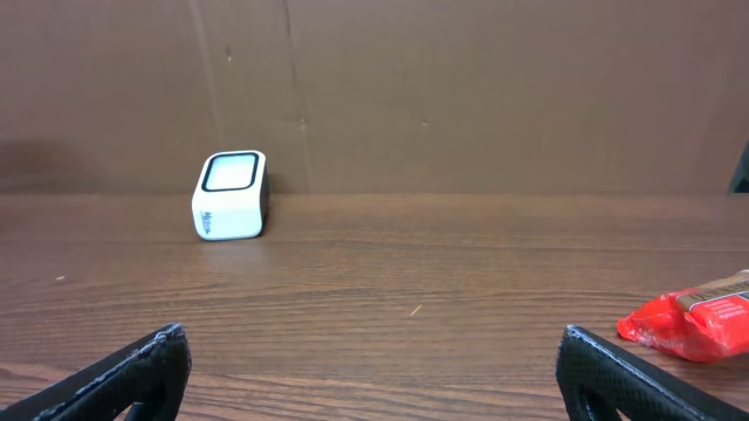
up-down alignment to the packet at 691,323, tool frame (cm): down: 12.0
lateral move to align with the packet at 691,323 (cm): right: 23.4
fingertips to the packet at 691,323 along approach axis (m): 0.147
